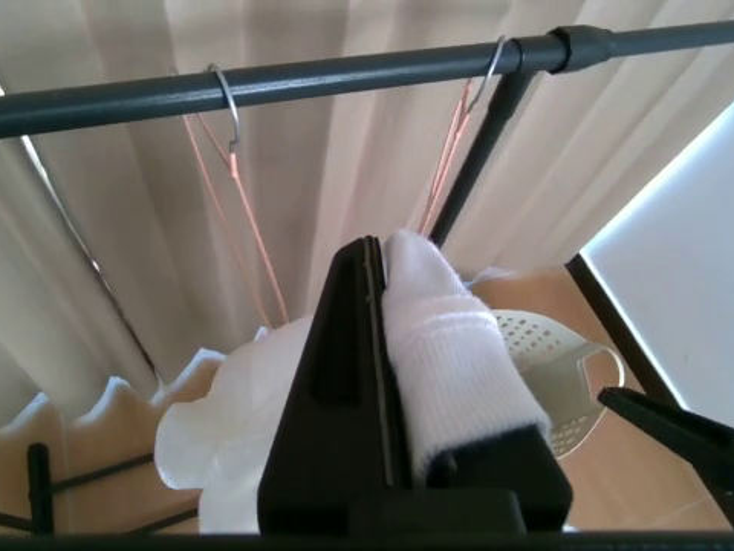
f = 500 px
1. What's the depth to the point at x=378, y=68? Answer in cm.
The depth is 30.6 cm.
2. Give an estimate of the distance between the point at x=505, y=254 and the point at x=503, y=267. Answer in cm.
Around 10.0 cm.
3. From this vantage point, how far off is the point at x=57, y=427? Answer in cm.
The depth is 122.4 cm.
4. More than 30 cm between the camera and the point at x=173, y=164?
Yes
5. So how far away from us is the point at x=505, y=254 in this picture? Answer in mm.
Approximately 1503 mm.
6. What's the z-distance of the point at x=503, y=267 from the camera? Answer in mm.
About 1595 mm from the camera.
